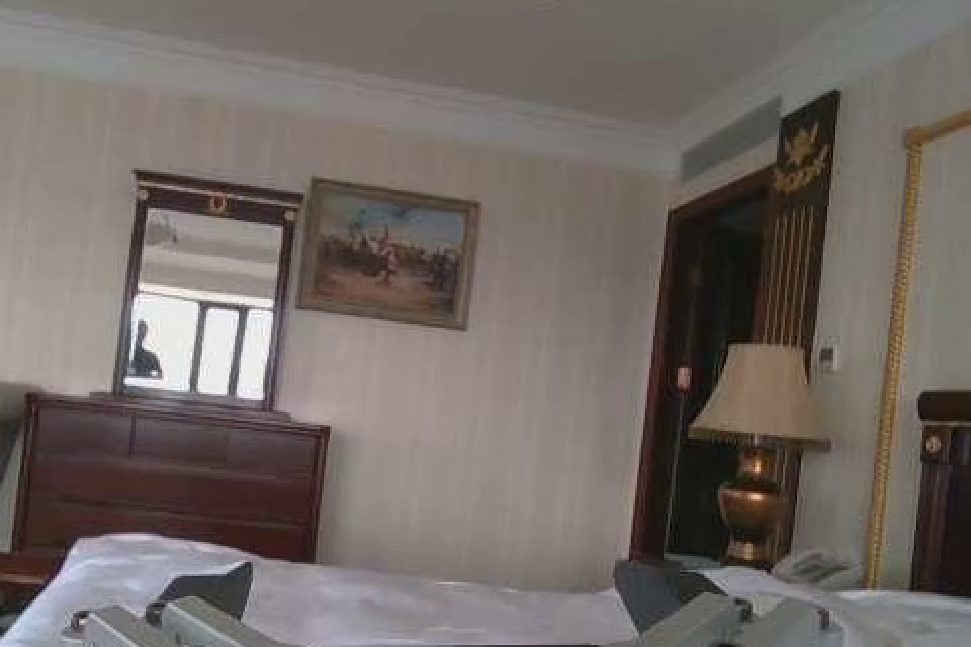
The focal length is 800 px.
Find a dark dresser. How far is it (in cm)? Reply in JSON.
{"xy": [112, 464], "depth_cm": 305.2}
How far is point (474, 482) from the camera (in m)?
3.778
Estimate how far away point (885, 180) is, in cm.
249.3
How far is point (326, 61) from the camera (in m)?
3.553
